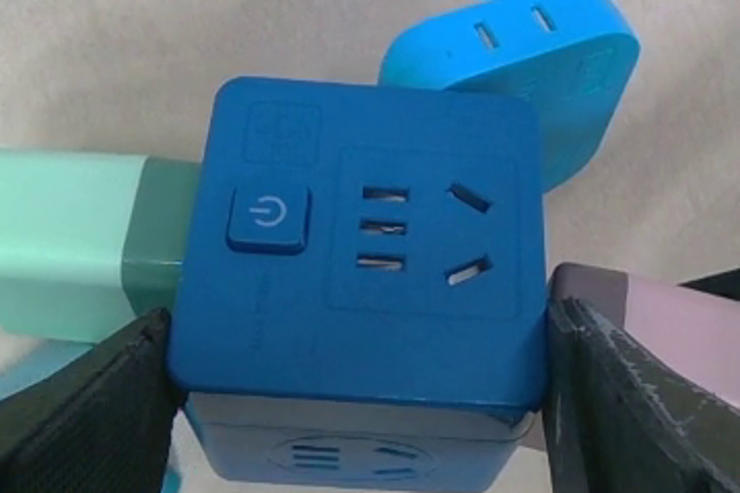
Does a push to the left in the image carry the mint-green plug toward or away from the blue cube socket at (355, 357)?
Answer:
away from
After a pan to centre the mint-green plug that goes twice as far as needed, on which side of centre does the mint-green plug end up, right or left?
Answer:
right
